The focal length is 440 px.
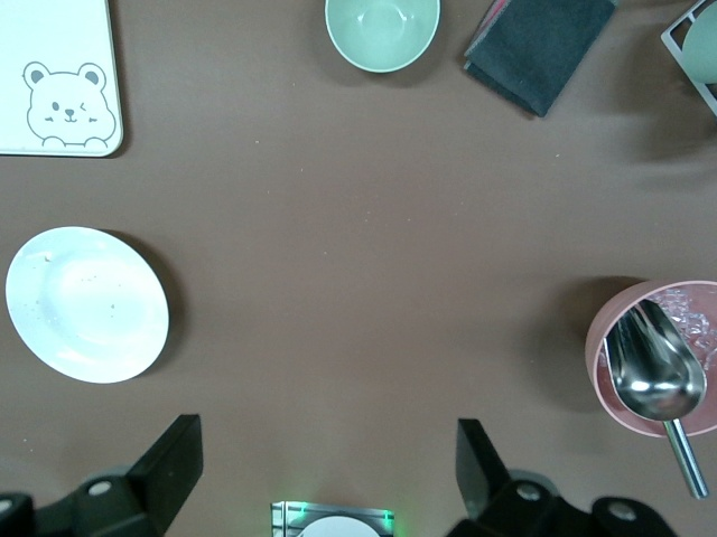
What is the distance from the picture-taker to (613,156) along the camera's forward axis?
528 mm

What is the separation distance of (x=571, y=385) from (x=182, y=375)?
564mm

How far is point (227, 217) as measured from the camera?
57.4 cm

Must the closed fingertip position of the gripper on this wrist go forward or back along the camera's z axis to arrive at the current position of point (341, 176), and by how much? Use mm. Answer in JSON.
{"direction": "forward", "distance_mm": 389}

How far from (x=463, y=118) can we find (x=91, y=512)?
1.725 ft

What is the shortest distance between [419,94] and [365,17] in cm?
10.6

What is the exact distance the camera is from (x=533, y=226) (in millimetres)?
556

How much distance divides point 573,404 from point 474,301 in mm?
215

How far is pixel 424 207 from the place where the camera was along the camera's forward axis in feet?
1.826

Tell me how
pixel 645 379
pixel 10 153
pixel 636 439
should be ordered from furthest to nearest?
pixel 636 439, pixel 10 153, pixel 645 379

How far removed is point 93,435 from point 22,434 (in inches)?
4.59

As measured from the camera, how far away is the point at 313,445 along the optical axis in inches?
25.90

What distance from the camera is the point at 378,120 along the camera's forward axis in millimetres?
532

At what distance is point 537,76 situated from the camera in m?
0.494

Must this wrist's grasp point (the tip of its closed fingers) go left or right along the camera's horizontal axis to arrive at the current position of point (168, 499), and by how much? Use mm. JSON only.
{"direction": "left", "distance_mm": 45}

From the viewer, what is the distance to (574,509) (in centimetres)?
10.6

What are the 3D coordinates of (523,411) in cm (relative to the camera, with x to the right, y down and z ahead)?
(23.4, 20.4, 62.3)

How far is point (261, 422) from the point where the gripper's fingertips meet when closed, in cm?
53.6

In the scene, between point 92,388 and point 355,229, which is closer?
point 355,229

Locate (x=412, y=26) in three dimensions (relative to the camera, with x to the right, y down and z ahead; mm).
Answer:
(59, -280, 493)

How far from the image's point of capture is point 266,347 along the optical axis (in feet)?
2.036

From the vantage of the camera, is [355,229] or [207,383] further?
[207,383]

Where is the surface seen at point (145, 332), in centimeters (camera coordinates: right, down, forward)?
(-30.7, 8.9, 61.2)

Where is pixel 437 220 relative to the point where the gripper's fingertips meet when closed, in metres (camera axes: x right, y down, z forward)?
(0.109, -0.123, 0.397)

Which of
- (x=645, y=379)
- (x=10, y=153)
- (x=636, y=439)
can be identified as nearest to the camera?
(x=645, y=379)

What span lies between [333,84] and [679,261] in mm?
495

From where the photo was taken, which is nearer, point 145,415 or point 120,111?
point 120,111
